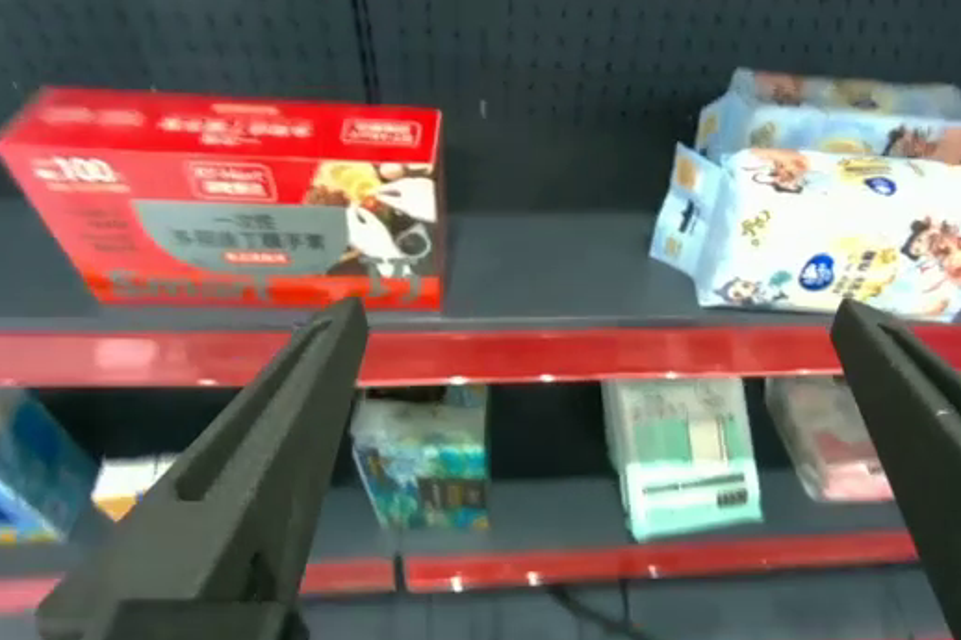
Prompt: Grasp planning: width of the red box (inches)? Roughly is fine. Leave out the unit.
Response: 5

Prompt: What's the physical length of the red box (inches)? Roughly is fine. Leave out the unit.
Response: 9

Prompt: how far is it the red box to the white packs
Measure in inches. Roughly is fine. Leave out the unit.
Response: 15

